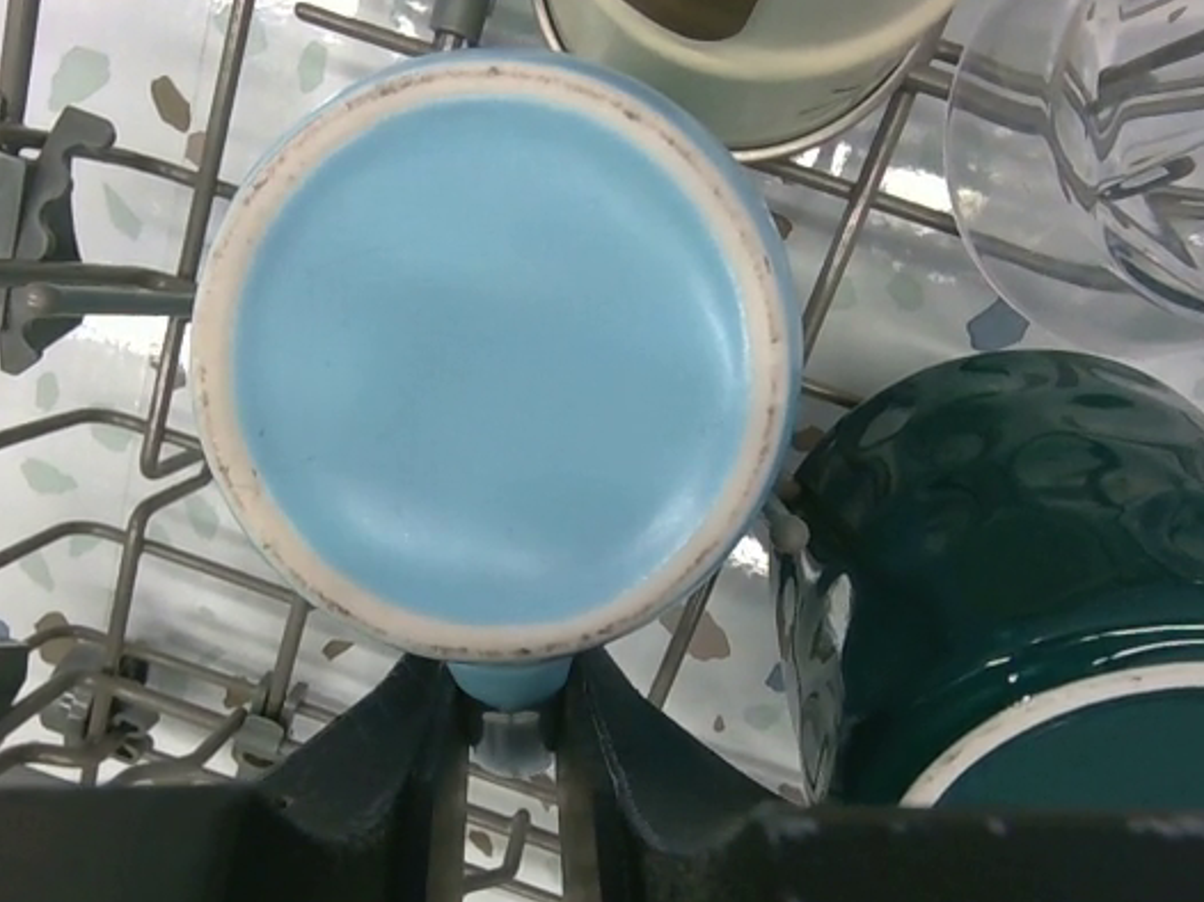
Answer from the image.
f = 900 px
Would shifting the dark teal mug seen at <1010, 584> a little to the right in the picture bring it closer to the light blue mug seen at <495, 319> there?
Answer: no
If the image were spun a whole turn in its own plane, would the dark teal mug seen at <1010, 584> lie to the left or right of the light blue mug seen at <495, 319>?
Answer: right
For someone standing in front of the camera and facing it, is the dish rack seen at <28, 291> to their right or left?
Answer: right
For the part of the dish rack seen at <28, 291> to be kept by the crop, which half of the frame should be trimmed off, left or right?
Answer: right
